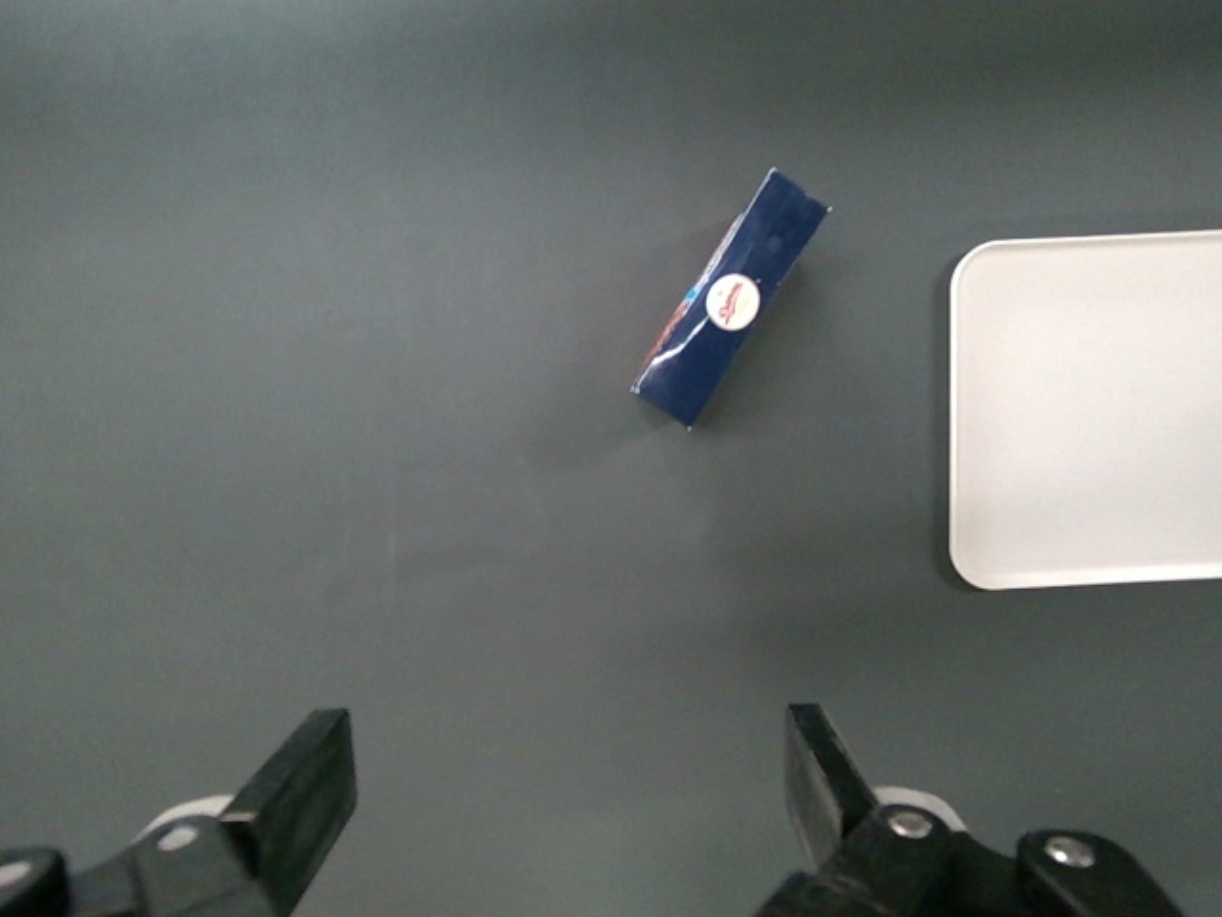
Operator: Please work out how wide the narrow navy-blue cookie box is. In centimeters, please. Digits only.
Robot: 4.2
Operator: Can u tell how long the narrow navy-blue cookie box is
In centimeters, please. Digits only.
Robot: 14.9
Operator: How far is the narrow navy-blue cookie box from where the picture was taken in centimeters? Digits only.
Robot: 44.4
